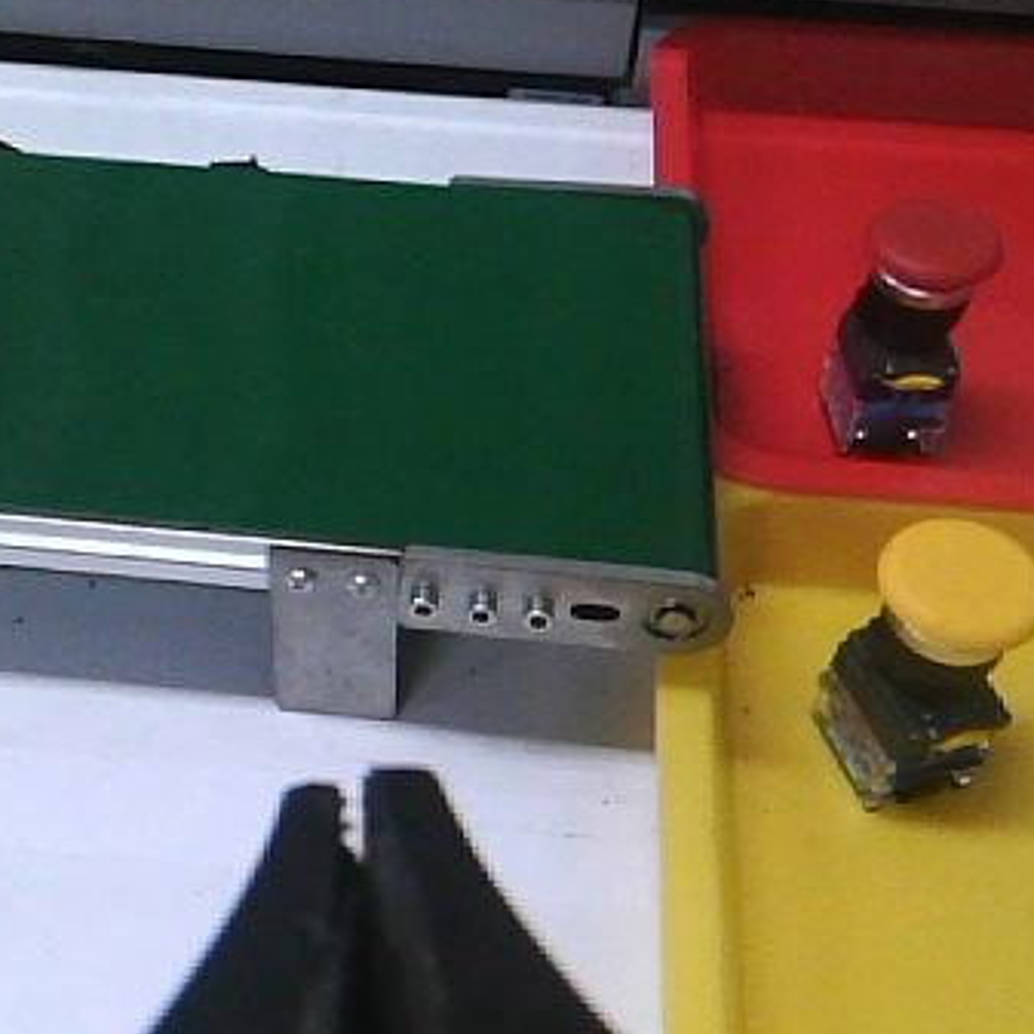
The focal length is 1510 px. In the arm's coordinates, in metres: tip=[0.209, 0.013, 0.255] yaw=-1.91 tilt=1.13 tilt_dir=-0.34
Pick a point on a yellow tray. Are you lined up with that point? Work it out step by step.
Yellow tray: pixel (1020, 1010)
Where the gripper would land, going straight down: below the image
Error right in the image ~ 0.146 m
Error up in the image ~ 0.102 m
Image right, in the arm's axes = (cos(yaw), sin(yaw)) = (cos(-1.91), sin(-1.91)) = (-0.333, -0.943)
Image up, in the arm's axes = (-sin(yaw), cos(yaw)) = (0.943, -0.333)
Move = error right * image right + error up * image up = 0.146 * (-0.333, -0.943) + 0.102 * (0.943, -0.333) = (0.048, -0.172) m
Target = tip + move = (0.209, 0.013) + (0.048, -0.172) = (0.257, -0.159) m
Length of the move = sqrt(0.048**2 + (-0.172)**2) = 0.179 m
Lined up (within 0.02 m)? 0.179 >= 0.02, so no
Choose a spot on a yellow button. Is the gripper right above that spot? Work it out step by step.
Yellow button: pixel (958, 581)
Where the gripper would land, going straight down: below the image
Error right in the image ~ 0.133 m
Error up in the image ~ 0.169 m
Image right, in the arm's axes = (cos(yaw), sin(yaw)) = (cos(-1.91), sin(-1.91)) = (-0.333, -0.943)
Image up, in the arm's axes = (-sin(yaw), cos(yaw)) = (0.943, -0.333)
Move = error right * image right + error up * image up = 0.133 * (-0.333, -0.943) + 0.169 * (0.943, -0.333) = (0.115, -0.182) m
Target = tip + move = (0.209, 0.013) + (0.115, -0.182) = (0.324, -0.169) m
Length of the move = sqrt(0.115**2 + (-0.182)**2) = 0.215 m
Lined up (within 0.02 m)? 0.215 >= 0.02, so no
